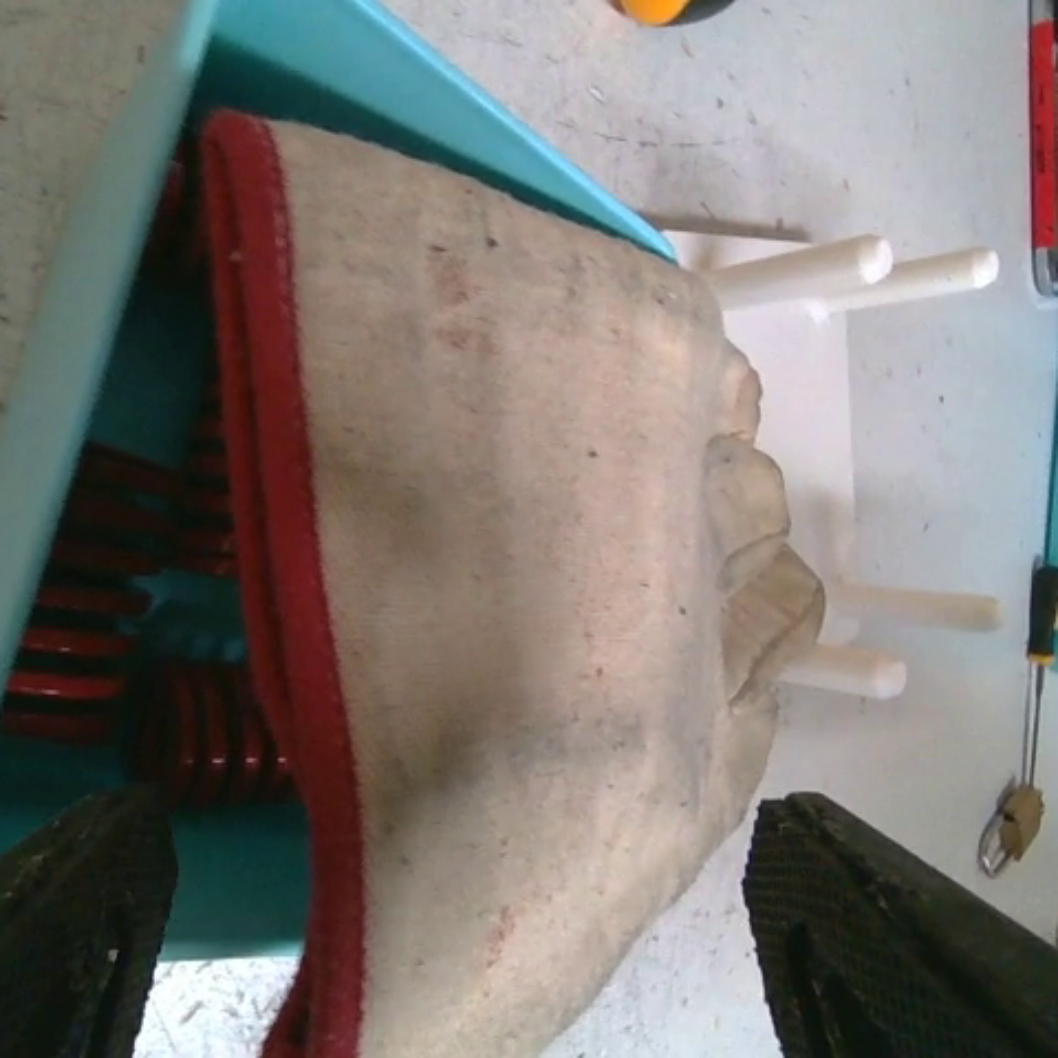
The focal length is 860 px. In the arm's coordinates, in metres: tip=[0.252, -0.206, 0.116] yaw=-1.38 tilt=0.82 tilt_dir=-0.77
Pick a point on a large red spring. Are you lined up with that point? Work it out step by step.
Large red spring: at (208, 748)
Going straight down, the gripper lands at: (422, 821)
Error right in the image ≈ 0.005 m (as if seen from straight overhead; perspective puts the point's pixel left of the landing spot)
Error up in the image ≈ -0.007 m (as if seen from straight overhead; perspective puts the point's pixel above the landing spot)
Image right, in the arm's axes = (cos(yaw), sin(yaw)) = (cos(-1.38), sin(-1.38)) = (0.190, -0.982)
Image up, in the arm's axes = (-sin(yaw), cos(yaw)) = (0.982, 0.190)
Move = error right * image right + error up * image up = 0.005 * (0.190, -0.982) + (-0.007) * (0.982, 0.190) = (-0.006, -0.006) m
Goal = tip + move = (0.252, -0.206) + (-0.006, -0.006) = (0.246, -0.212) m
Distance to move = sqrt((-0.006)^2 + (-0.006)^2) = 0.008 m
Lined up (within 0.02 m)? 0.008 < 0.02, so yes
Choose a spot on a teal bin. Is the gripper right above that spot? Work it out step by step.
Teal bin: at (128, 384)
Going straight down, the gripper lands at: (422, 821)
Error right in the image ≈ 0.000 m
Error up in the image ≈ 0.064 m
Image right, in the arm's axes = (cos(yaw), sin(yaw)) = (cos(-1.38), sin(-1.38)) = (0.190, -0.982)
Image up, in the arm's axes = (-sin(yaw), cos(yaw)) = (0.982, 0.190)
Move = error right * image right + error up * image up = 0.000 * (0.190, -0.982) + 0.064 * (0.982, 0.190) = (0.063, 0.012) m
Goal = tip + move = (0.252, -0.206) + (0.063, 0.012) = (0.315, -0.194) m
Distance to move = sqrt(0.063^2 + 0.012^2) = 0.064 m
Lined up (within 0.02 m)? 0.064 >= 0.02, so no
